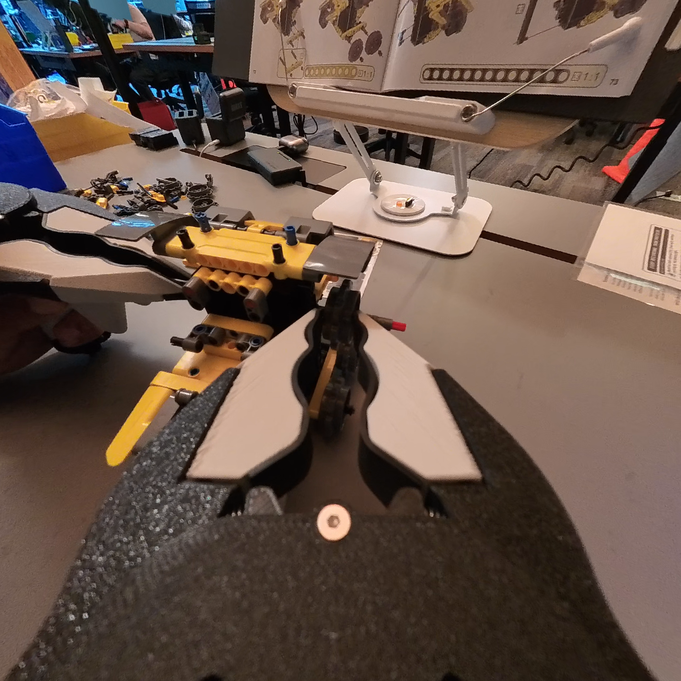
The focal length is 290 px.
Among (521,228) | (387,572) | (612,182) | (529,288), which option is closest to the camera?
(387,572)

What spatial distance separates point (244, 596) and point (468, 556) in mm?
36

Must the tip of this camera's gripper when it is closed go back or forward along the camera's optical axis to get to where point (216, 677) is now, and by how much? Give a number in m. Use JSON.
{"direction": "back", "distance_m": 0.116}

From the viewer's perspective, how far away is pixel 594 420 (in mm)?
204

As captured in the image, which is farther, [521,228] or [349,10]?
[521,228]

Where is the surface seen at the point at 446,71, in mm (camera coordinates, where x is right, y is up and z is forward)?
(83, 212, 225)

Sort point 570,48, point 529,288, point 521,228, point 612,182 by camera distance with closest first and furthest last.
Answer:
point 570,48 < point 529,288 < point 521,228 < point 612,182

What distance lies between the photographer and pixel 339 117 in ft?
0.975

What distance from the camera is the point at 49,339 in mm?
225

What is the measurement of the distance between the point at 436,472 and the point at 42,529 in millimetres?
237

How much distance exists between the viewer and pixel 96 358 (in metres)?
0.252

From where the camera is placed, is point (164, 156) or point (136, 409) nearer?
point (136, 409)

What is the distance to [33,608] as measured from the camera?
0.146m

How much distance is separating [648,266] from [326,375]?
38.7 centimetres

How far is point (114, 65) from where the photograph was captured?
118.4 centimetres

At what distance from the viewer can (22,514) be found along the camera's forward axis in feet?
0.569

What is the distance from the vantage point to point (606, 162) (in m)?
2.434

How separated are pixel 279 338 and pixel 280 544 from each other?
2.84 inches

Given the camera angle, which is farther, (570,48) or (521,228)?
(521,228)

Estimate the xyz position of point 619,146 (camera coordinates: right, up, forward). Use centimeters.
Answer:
(261.7, 181.6, 267.7)

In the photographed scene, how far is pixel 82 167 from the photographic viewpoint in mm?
567

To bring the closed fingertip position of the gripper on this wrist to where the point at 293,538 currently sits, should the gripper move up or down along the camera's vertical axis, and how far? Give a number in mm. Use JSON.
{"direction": "down", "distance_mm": 49}

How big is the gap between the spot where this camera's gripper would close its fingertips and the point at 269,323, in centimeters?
3.9

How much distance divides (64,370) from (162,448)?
260 millimetres

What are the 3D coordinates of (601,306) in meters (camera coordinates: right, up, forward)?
(0.254, 0.033, 0.278)

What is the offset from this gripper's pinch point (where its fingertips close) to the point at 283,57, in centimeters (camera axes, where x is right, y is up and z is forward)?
(-6.2, 29.3, 15.8)

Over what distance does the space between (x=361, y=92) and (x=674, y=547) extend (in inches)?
16.04
